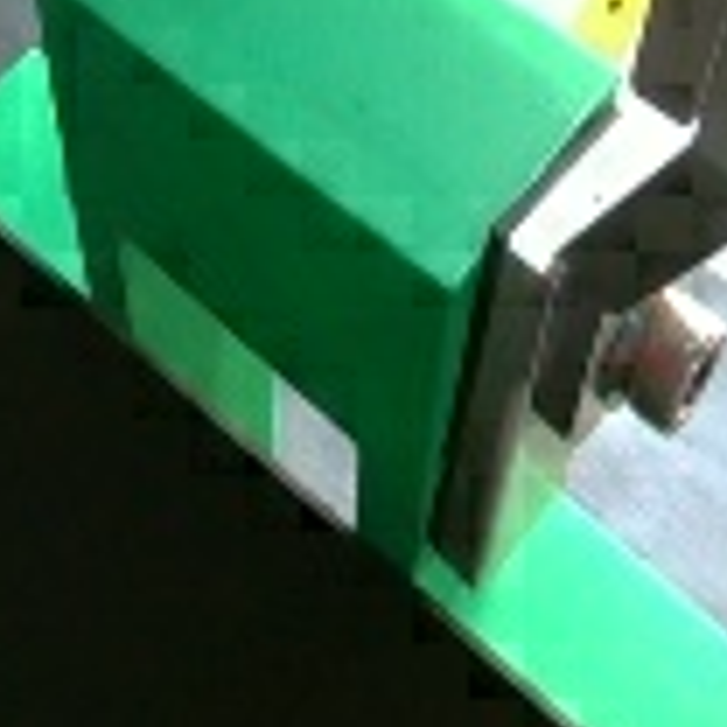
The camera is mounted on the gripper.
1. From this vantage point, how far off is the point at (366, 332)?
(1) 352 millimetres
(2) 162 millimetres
2
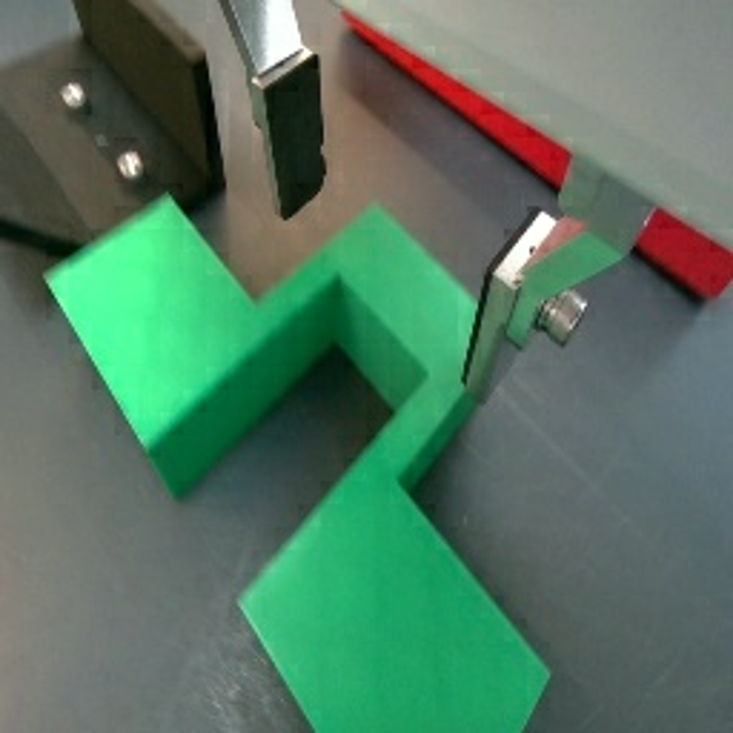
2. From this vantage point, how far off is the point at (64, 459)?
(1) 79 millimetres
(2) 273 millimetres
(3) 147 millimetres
3
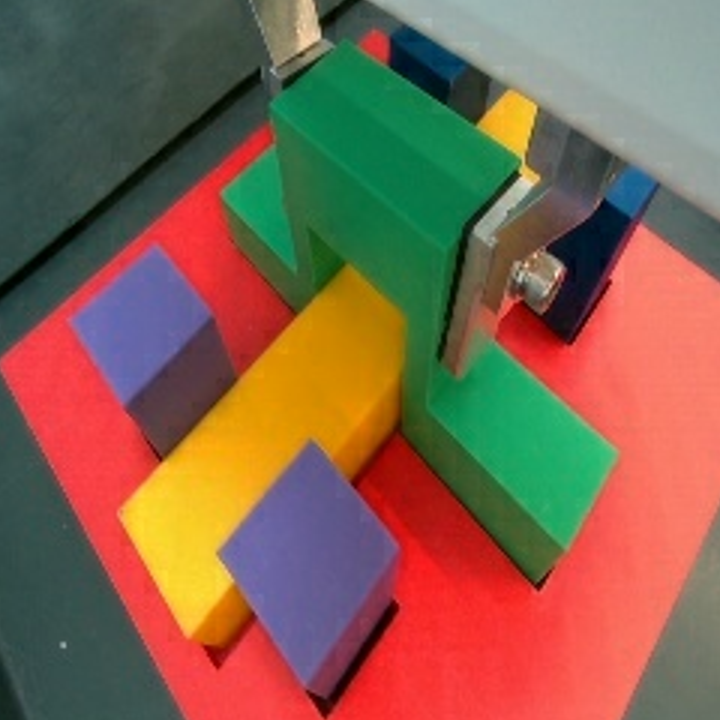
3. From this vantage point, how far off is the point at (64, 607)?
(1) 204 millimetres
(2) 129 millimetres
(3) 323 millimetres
1
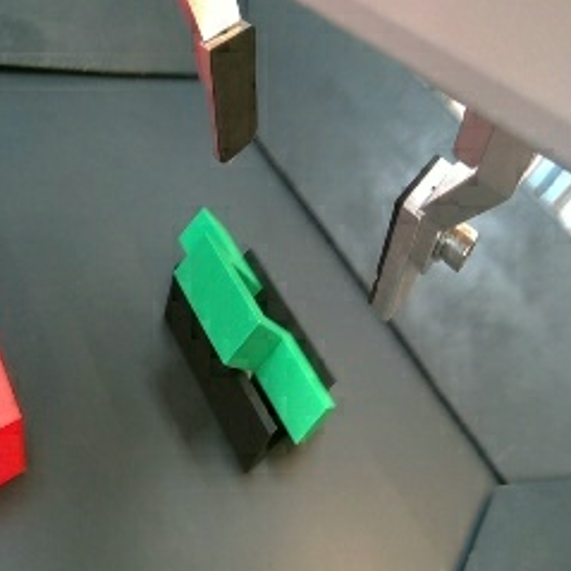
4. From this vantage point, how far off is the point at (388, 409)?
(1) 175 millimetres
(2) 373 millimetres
2
